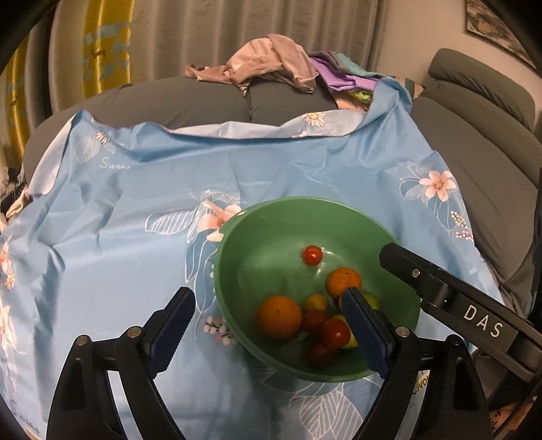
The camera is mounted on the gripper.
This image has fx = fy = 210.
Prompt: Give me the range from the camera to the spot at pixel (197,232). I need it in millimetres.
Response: 270 millimetres

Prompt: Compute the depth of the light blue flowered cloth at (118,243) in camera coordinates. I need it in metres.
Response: 0.247 metres

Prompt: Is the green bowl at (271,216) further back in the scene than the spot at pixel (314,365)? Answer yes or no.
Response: yes

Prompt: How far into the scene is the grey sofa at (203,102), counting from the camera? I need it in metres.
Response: 0.448 metres

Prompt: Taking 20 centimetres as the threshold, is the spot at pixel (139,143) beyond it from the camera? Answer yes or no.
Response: yes

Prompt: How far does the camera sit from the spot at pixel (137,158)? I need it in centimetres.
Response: 42.5 centimetres

